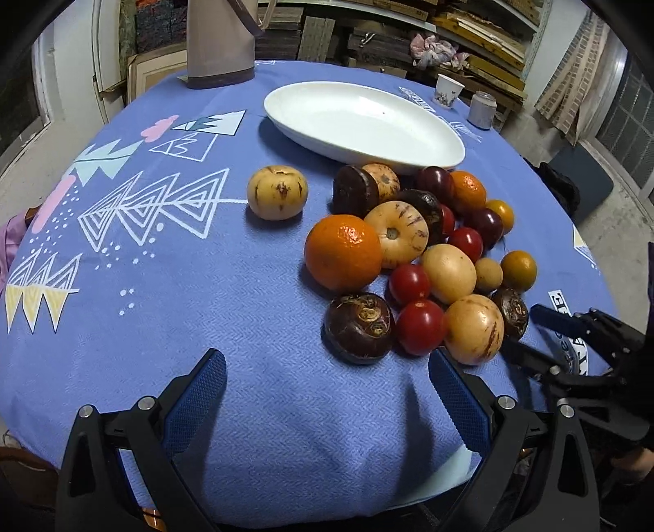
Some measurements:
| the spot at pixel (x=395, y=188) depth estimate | 19.4 cm |
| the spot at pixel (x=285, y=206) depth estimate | 16.0 cm |
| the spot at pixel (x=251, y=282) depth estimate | 15.2 cm |
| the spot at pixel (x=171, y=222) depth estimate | 16.8 cm |
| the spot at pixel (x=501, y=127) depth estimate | 127.3 cm |
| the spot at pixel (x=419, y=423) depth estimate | 11.7 cm |
